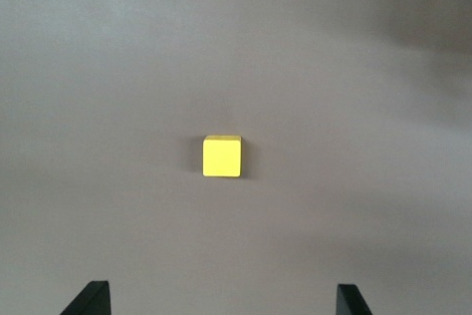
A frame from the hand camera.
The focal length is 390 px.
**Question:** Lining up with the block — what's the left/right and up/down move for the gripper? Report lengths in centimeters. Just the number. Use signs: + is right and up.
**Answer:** [-2.4, 1.4]

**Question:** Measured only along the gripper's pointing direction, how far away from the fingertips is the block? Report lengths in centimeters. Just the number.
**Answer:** 35.3

